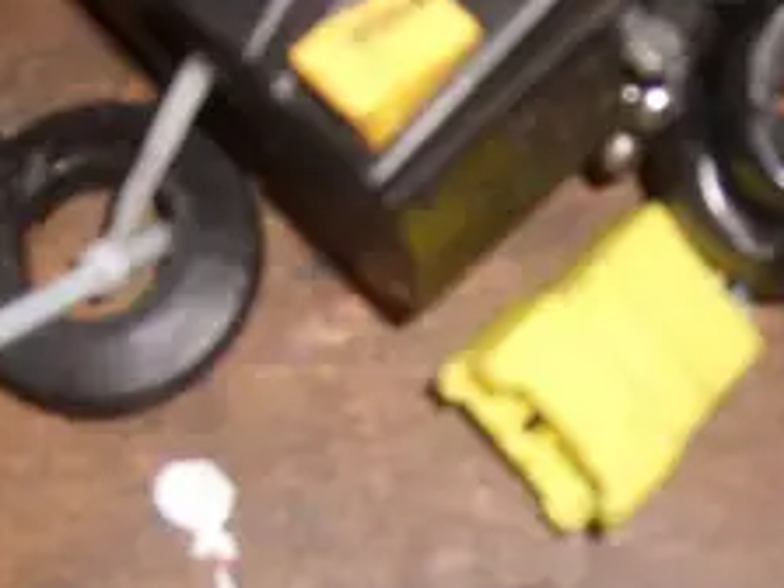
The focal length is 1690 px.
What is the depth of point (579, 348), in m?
0.243
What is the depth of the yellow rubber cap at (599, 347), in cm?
25.0
